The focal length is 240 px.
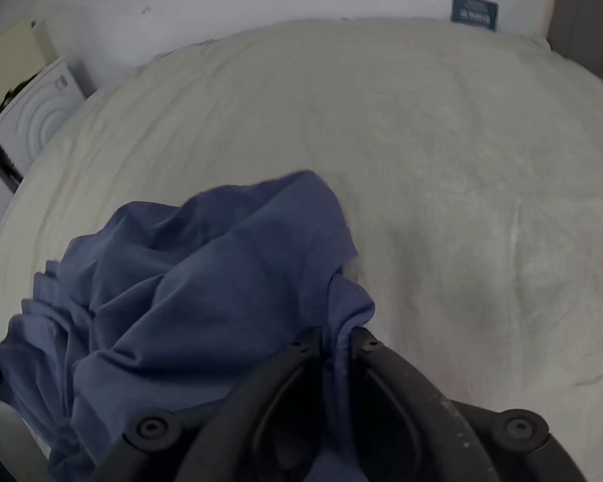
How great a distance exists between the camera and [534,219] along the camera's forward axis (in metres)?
0.11

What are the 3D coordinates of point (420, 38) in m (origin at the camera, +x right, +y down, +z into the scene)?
(0.216, -0.396, 0.322)

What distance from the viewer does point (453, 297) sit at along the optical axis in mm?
112

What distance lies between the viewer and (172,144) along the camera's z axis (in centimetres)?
24.3

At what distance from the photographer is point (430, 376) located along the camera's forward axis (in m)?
0.10

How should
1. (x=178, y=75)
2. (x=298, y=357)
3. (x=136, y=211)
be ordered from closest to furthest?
(x=298, y=357), (x=136, y=211), (x=178, y=75)

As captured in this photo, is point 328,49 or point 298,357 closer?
point 298,357

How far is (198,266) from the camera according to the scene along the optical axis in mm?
136

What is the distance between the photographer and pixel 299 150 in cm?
19.0

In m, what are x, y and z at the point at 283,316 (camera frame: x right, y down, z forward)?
(-0.010, 0.041, 0.130)

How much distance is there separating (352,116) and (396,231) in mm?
128

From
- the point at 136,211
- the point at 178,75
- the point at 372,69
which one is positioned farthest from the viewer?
the point at 178,75

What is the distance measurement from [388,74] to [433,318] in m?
0.28

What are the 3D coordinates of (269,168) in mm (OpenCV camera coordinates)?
(-26, -56, 187)

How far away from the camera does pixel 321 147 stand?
0.614ft

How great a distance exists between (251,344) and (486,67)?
0.45m

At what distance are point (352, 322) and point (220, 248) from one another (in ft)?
0.28

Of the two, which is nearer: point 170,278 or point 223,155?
point 170,278

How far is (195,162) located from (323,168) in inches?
4.96

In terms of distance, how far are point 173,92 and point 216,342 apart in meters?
0.43

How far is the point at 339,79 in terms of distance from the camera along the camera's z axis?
24.7 centimetres

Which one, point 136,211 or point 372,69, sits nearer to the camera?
point 136,211

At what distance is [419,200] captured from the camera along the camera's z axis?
14.4 centimetres
